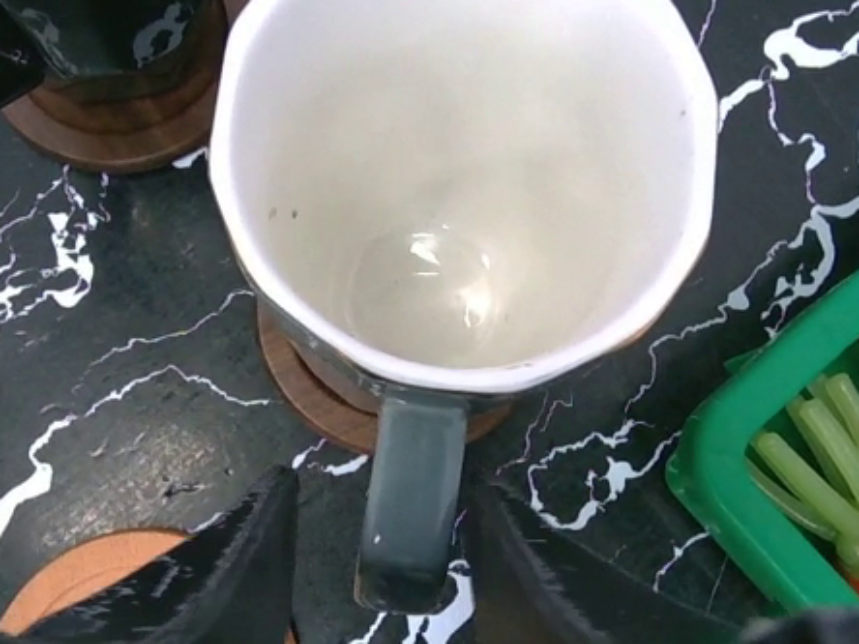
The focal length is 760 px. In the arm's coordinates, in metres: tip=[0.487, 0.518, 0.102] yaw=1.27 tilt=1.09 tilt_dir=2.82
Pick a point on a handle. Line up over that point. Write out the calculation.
Handle: pixel (420, 438)
Where the gripper would land: (383, 491)
Error right in the picture ≈ 0.005 m
Error up in the picture ≈ 0.007 m
Picture right, in the arm's axes = (cos(yaw), sin(yaw)) = (cos(1.27), sin(1.27)) = (0.296, 0.955)
Picture up, in the arm's axes = (-sin(yaw), cos(yaw)) = (-0.955, 0.296)
Move = error right · picture right + error up · picture up = 0.005 · (0.296, 0.955) + 0.007 · (-0.955, 0.296) = (-0.005, 0.007) m
Goal = tip + move = (0.487, 0.518) + (-0.005, 0.007) = (0.482, 0.525) m
Distance to move = √((-0.005)² + 0.007²) = 0.009 m
Lined up already (within 0.02 m)? 0.009 < 0.02, so yes
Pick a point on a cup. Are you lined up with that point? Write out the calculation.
Cup: pixel (465, 142)
Where the gripper would land: (383, 491)
Error right in the picture ≈ 0.016 m
Error up in the picture ≈ 0.069 m
Picture right, in the arm's axes = (cos(yaw), sin(yaw)) = (cos(1.27), sin(1.27)) = (0.296, 0.955)
Picture up, in the arm's axes = (-sin(yaw), cos(yaw)) = (-0.955, 0.296)
Move = error right · picture right + error up · picture up = 0.016 · (0.296, 0.955) + 0.069 · (-0.955, 0.296) = (-0.061, 0.036) m
Goal = tip + move = (0.487, 0.518) + (-0.061, 0.036) = (0.426, 0.554) m
Distance to move = √((-0.061)² + 0.036²) = 0.071 m
Lined up (within 0.02 m)? 0.071 ≥ 0.02, so no
